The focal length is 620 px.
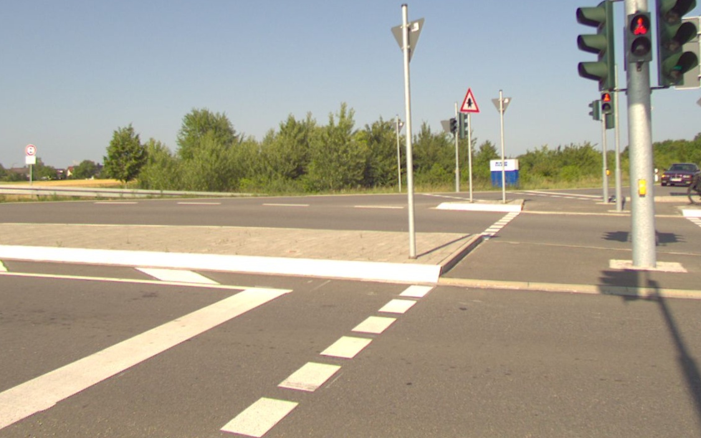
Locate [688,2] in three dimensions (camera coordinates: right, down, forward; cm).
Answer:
(422, -264, 776)

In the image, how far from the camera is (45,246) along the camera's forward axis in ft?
32.4

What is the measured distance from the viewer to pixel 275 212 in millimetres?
17568

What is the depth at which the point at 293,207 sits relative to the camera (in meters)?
19.3

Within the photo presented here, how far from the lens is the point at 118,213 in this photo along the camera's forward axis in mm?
17774

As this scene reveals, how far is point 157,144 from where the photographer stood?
4842 cm

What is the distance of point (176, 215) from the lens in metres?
17.0

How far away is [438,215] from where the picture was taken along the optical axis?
1649cm

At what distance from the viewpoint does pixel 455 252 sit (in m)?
8.81

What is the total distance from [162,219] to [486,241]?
27.9 feet

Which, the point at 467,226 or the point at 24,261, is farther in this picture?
the point at 467,226

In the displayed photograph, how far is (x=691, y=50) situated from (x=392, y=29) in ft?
12.1

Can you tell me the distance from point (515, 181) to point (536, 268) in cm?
2343

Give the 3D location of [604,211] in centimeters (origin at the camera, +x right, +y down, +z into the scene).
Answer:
(702, -22, 1761)

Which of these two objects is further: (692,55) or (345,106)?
(345,106)

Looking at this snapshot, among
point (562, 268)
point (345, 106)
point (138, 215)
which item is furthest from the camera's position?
point (345, 106)

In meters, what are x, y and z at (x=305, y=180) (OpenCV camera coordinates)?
(-2.88, -2.39, 38.89)

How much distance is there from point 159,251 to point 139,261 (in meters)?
0.35

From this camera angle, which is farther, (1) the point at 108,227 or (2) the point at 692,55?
(1) the point at 108,227

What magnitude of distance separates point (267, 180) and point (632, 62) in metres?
32.9

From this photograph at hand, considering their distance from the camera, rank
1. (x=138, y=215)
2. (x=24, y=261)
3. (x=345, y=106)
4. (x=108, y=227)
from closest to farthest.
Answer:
(x=24, y=261)
(x=108, y=227)
(x=138, y=215)
(x=345, y=106)

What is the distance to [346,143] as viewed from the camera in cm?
3807

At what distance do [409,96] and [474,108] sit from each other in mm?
11107
